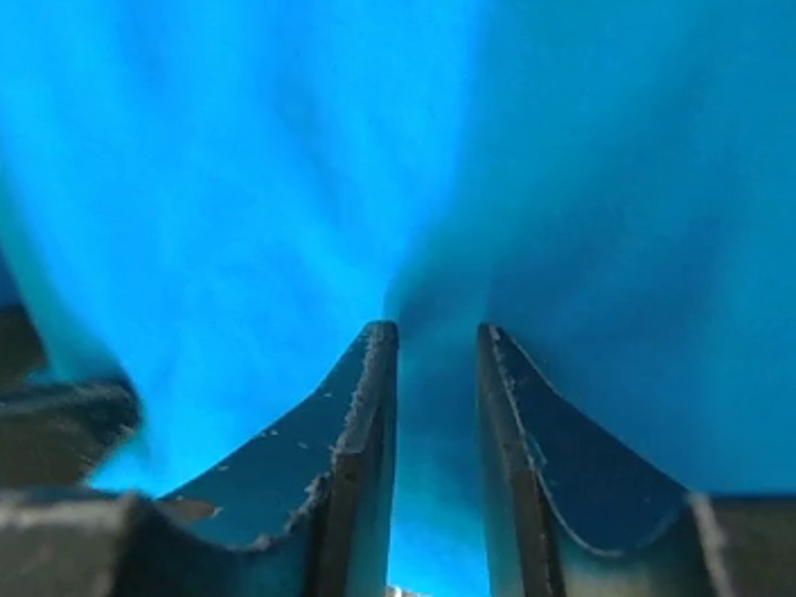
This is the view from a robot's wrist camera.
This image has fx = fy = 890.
1. Say how far the tool tip is from the blue cloth at pixel [688, 32]. (Unit: mm)
The blue cloth at pixel [688, 32] sits 65 mm from the gripper's fingertips.
